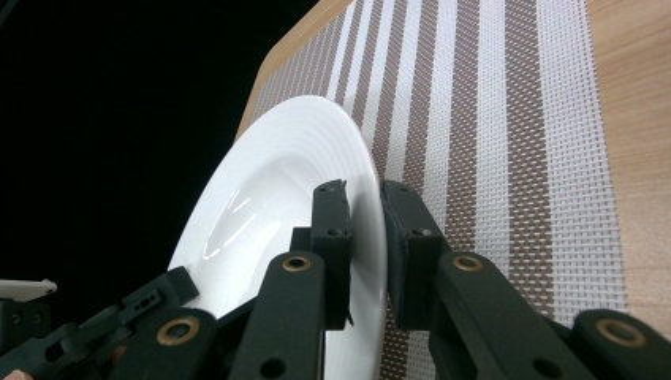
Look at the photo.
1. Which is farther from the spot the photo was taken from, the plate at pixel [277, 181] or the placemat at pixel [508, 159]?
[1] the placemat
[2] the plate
[2]
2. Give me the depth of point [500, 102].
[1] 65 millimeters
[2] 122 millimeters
[2]
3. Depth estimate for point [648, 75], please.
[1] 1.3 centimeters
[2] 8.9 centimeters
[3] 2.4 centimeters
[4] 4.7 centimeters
[2]
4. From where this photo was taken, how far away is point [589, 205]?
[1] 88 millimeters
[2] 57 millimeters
[1]
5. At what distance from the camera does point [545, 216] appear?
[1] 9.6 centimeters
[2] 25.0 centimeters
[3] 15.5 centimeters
[1]
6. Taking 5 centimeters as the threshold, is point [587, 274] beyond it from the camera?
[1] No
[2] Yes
[2]
